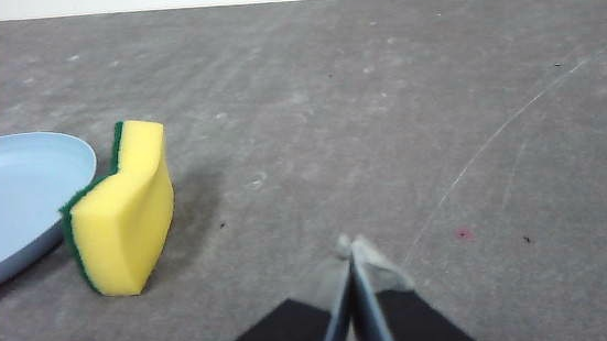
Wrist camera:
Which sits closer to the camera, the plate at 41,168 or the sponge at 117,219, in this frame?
The sponge sits closer.
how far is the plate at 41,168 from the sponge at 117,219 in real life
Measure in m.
Somewhere around 0.208 m.
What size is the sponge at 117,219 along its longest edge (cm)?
Best guess, 10.8 cm.
